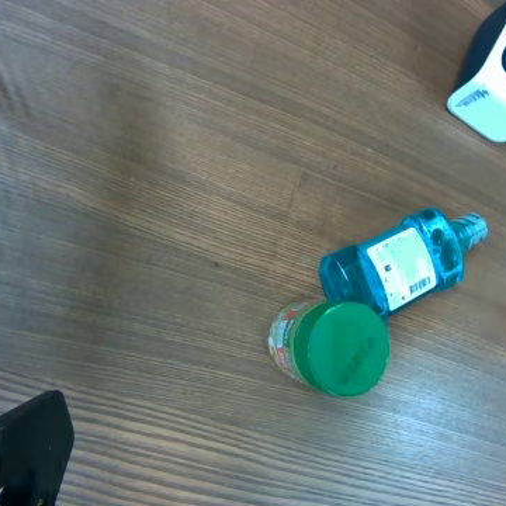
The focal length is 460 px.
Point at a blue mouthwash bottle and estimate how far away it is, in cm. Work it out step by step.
Position in the image: (402, 266)
Edge pixels: (392, 230), (422, 295)
Apparent size = √((422 - 392)² + (295 - 230)²) = 72 px
Actual size ≈ 6.5 cm
Depth = focal length × actual size / apparent size = 460 × 6.5 / 72 = 41.5 cm
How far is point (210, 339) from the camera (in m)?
0.363
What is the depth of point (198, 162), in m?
0.372
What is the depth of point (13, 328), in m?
0.312
